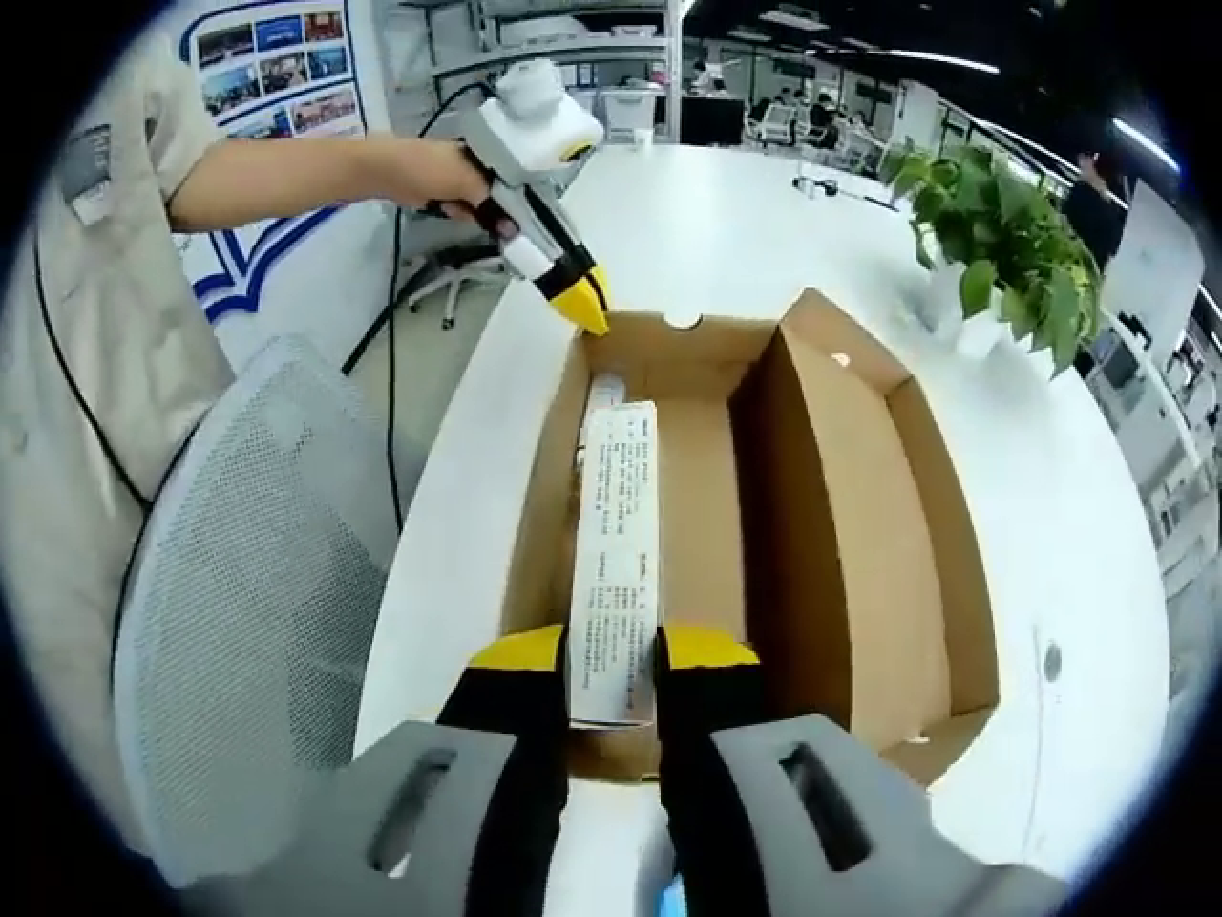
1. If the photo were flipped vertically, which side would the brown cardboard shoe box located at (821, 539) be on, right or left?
Right.
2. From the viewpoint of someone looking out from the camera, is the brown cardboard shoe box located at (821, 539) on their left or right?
Right.
